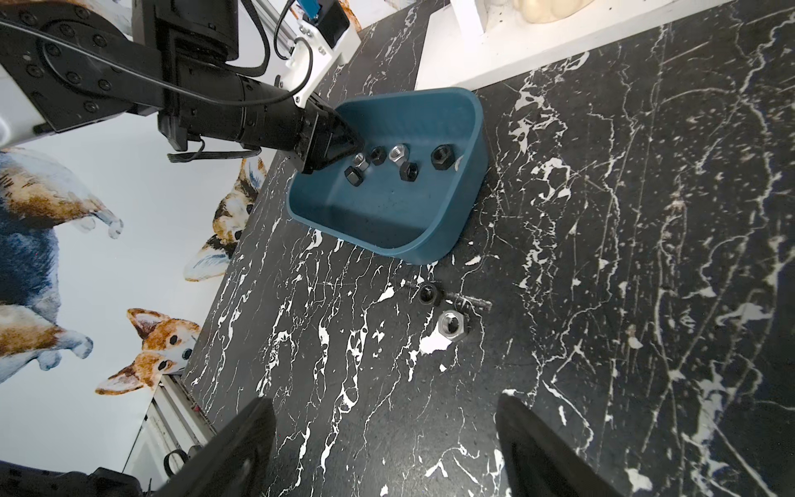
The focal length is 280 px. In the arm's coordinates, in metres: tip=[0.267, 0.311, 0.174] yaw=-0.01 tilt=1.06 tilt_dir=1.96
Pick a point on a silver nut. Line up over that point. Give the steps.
Silver nut: at (451, 328)
Going straight down, the gripper lands at: (505, 409)
Gap right in the image ~ -0.037 m
Gap up in the image ~ 0.061 m
Image right, in the arm's axes = (cos(yaw), sin(yaw)) = (cos(-0.01), sin(-0.01)) = (1.000, -0.010)
Image up, in the arm's axes = (-sin(yaw), cos(yaw)) = (0.010, 1.000)
Move = gap right * image right + gap up * image up = -0.037 * (1.000, -0.010) + 0.061 * (0.010, 1.000) = (-0.036, 0.061) m
Goal = tip + move = (0.267, 0.311) + (-0.036, 0.061) = (0.231, 0.372) m
Length of the move = sqrt((-0.036)**2 + 0.061**2) = 0.071 m
Lined up before moving (within 0.02 m)? 0.071 >= 0.02, so no
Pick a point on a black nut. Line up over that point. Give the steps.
Black nut: at (443, 158)
Going straight down, the gripper lands at: (505, 409)
Gap right in the image ~ -0.023 m
Gap up in the image ~ 0.239 m
Image right, in the arm's axes = (cos(yaw), sin(yaw)) = (cos(-0.01), sin(-0.01)) = (1.000, -0.010)
Image up, in the arm's axes = (-sin(yaw), cos(yaw)) = (0.010, 1.000)
Move = gap right * image right + gap up * image up = -0.023 * (1.000, -0.010) + 0.239 * (0.010, 1.000) = (-0.021, 0.239) m
Goal = tip + move = (0.267, 0.311) + (-0.021, 0.239) = (0.246, 0.550) m
Length of the move = sqrt((-0.021)**2 + 0.239**2) = 0.240 m
Lined up before moving (within 0.02 m)? 0.240 >= 0.02, so no
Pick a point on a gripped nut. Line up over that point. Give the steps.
Gripped nut: at (354, 174)
Going straight down, the gripper lands at: (505, 409)
Gap right in the image ~ -0.147 m
Gap up in the image ~ 0.266 m
Image right, in the arm's axes = (cos(yaw), sin(yaw)) = (cos(-0.01), sin(-0.01)) = (1.000, -0.010)
Image up, in the arm's axes = (-sin(yaw), cos(yaw)) = (0.010, 1.000)
Move = gap right * image right + gap up * image up = -0.147 * (1.000, -0.010) + 0.266 * (0.010, 1.000) = (-0.144, 0.267) m
Goal = tip + move = (0.267, 0.311) + (-0.144, 0.267) = (0.123, 0.578) m
Length of the move = sqrt((-0.144)**2 + 0.267**2) = 0.303 m
Lined up before moving (within 0.02 m)? 0.303 >= 0.02, so no
